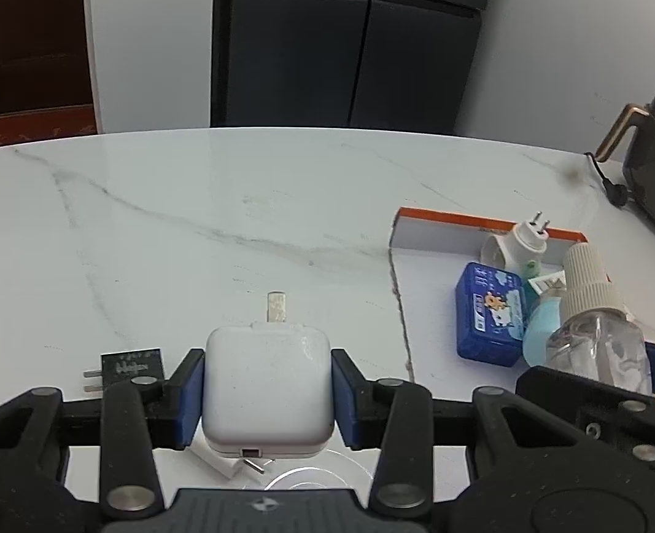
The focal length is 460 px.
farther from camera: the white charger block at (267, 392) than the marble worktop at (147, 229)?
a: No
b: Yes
a: No
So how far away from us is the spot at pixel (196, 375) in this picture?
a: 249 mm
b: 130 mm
b: 130 mm
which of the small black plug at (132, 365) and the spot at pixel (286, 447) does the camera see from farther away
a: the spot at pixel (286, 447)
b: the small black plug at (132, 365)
b: the small black plug at (132, 365)
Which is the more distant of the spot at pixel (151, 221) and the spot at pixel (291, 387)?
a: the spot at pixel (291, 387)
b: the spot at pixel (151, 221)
b: the spot at pixel (151, 221)
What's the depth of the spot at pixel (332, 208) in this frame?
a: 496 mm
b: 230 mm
a: 496 mm
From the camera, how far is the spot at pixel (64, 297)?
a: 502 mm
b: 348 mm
b: 348 mm
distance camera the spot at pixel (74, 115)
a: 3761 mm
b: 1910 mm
b: 1910 mm
